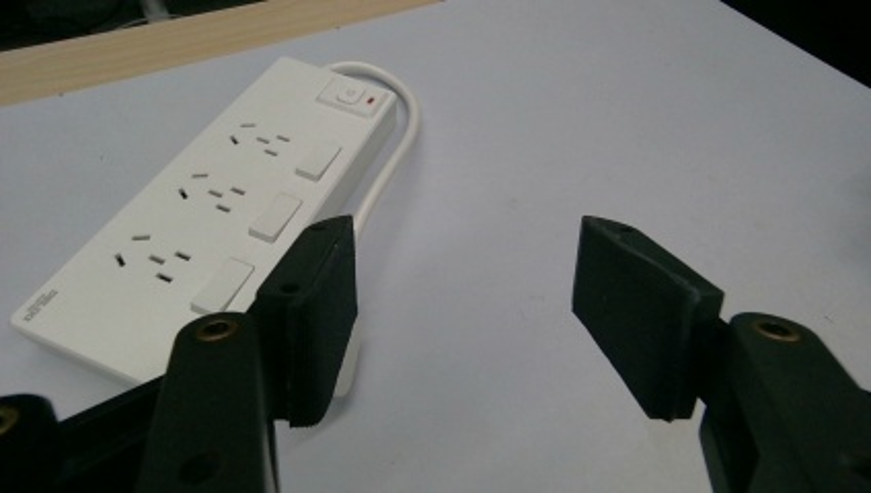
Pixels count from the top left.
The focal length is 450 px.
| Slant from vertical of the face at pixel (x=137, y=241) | 89 degrees |
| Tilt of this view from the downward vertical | 35 degrees |
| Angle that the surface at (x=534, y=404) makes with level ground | 0 degrees |
